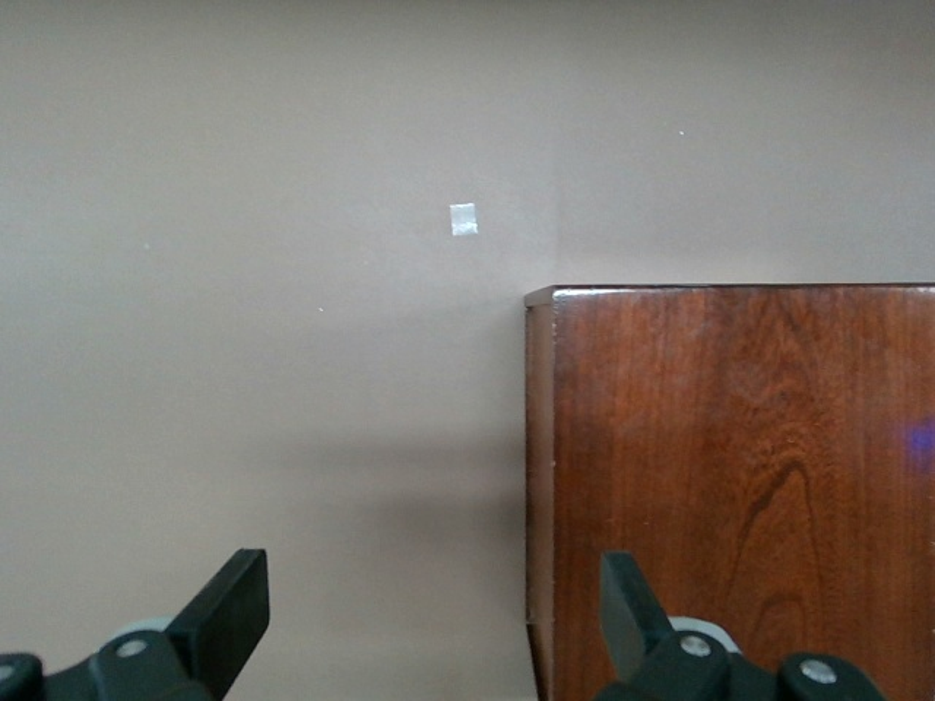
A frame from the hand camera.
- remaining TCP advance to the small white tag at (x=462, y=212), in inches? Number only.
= 15.9
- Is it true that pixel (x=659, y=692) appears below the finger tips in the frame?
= yes
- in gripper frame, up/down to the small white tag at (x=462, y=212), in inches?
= 6.6 up
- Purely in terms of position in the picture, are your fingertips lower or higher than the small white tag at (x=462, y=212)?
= lower
